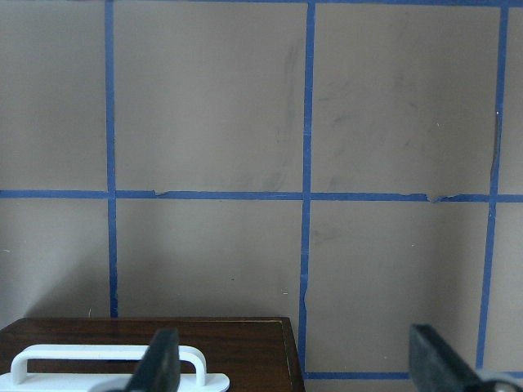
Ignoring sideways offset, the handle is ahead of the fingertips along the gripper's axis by 156 mm.
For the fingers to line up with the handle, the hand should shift 205 mm to the left.
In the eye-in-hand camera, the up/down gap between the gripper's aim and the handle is 90 mm down.
